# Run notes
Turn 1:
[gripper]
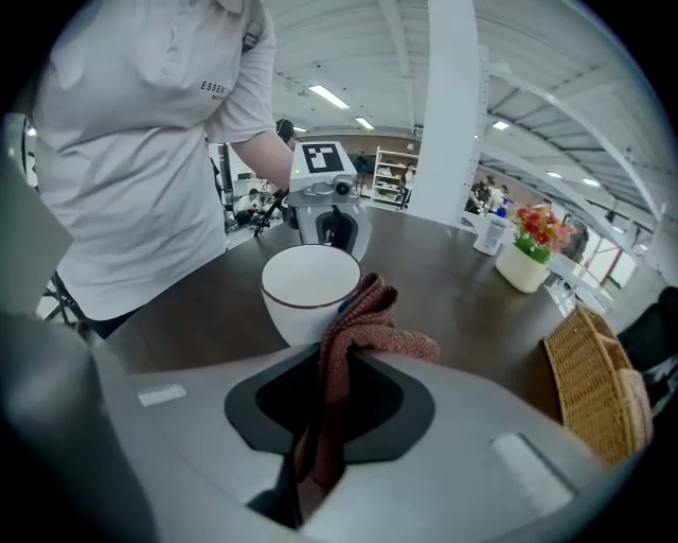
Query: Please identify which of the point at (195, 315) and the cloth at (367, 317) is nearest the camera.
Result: the cloth at (367, 317)
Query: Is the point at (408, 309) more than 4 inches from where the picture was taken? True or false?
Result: true
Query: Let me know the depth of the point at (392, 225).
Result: about 19.3 inches
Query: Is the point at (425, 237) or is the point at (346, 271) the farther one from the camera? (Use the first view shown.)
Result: the point at (425, 237)
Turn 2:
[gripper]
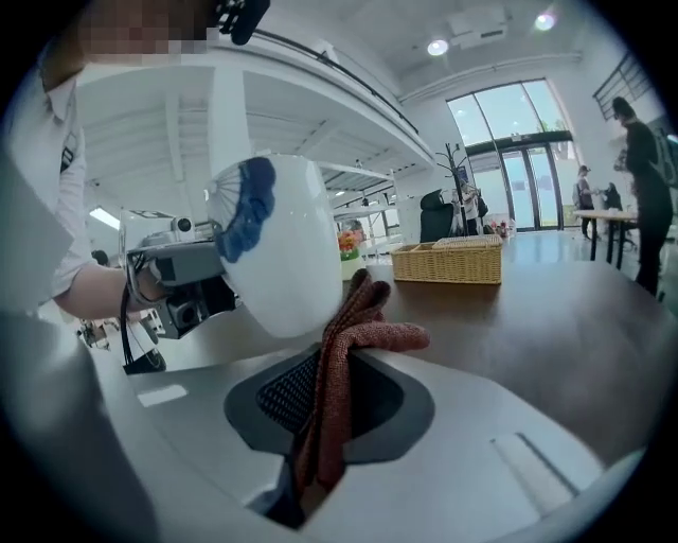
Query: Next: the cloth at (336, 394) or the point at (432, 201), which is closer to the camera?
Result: the cloth at (336, 394)
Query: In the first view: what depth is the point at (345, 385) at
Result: about 3.4 inches
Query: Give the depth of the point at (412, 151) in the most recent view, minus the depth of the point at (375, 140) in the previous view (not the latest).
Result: -44.7 inches
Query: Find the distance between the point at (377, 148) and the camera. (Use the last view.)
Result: about 116.8 inches
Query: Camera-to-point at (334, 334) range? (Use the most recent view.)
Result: about 3.8 inches
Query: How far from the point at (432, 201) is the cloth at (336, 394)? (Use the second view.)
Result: about 63.0 inches
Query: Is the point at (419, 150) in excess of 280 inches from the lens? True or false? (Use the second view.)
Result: false
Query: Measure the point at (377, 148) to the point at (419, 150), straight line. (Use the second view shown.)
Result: about 40.5 inches
